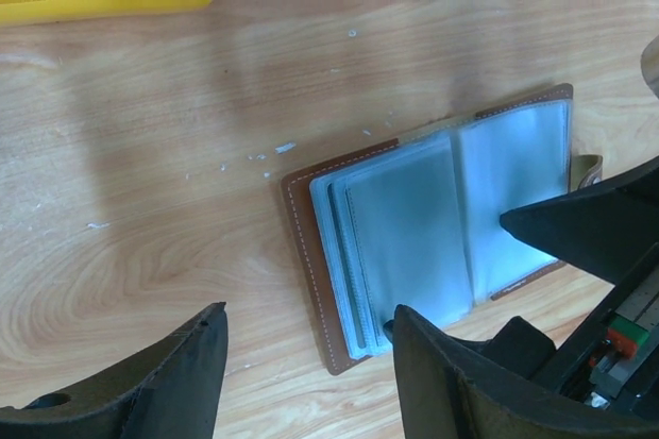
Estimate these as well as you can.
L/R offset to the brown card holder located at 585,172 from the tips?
right by 149 mm
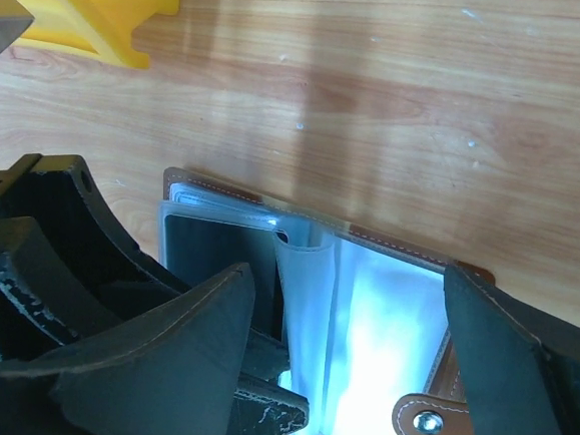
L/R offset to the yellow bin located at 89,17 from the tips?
left by 87 mm
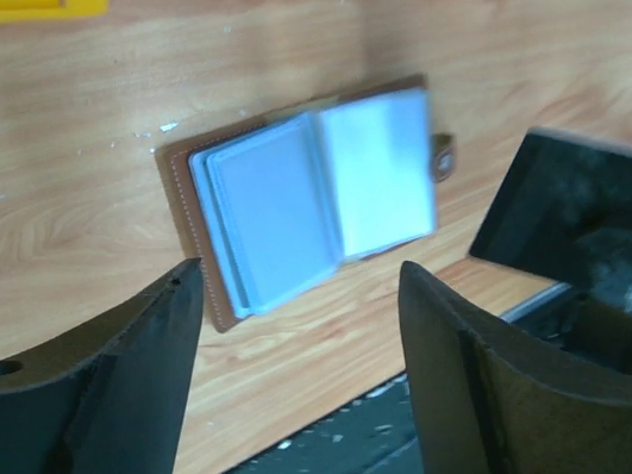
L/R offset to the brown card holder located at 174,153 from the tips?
left by 61 mm
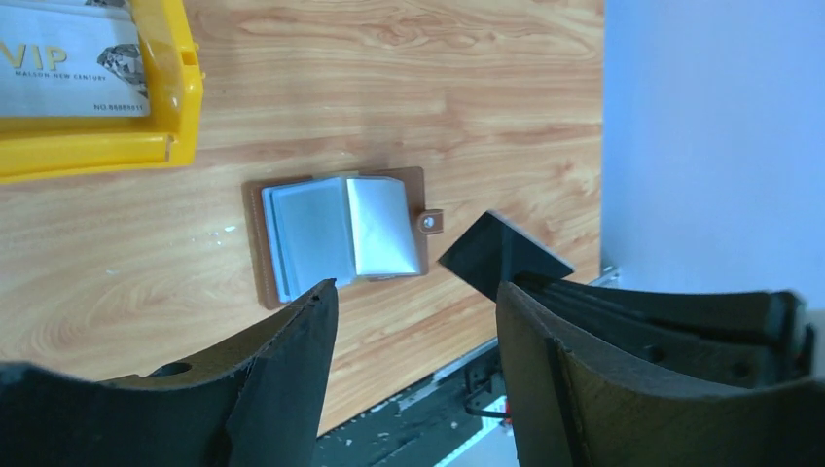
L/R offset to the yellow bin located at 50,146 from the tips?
left by 189 mm
